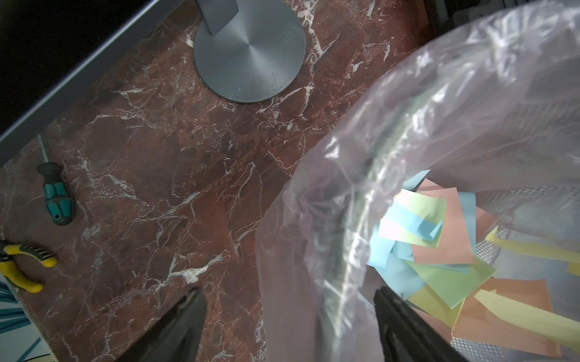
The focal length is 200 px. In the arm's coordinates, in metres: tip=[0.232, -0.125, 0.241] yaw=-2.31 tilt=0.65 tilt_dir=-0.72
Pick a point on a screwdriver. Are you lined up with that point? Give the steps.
Screwdriver: pixel (56, 197)
Spot straight below the gripper: (291, 241)
Gap right in the picture ≈ -0.366 m
Gap up in the picture ≈ 0.065 m
Picture right, in the arm's axes = (cos(yaw), sin(yaw)) = (cos(-2.31), sin(-2.31)) = (-0.674, -0.739)
Picture up, in the arm's axes = (-sin(yaw), cos(yaw)) = (0.739, -0.674)
Move = gap right × picture right + gap up × picture up = -0.366 × (-0.674, -0.739) + 0.065 × (0.739, -0.674) = (0.295, 0.227) m
Goal = tip + move = (0.232, -0.125) + (0.295, 0.227) = (0.527, 0.102) m
Length of the move = √(0.295² + 0.227²) = 0.372 m
Lined up (within 0.02 m)? 0.372 ≥ 0.02, so no
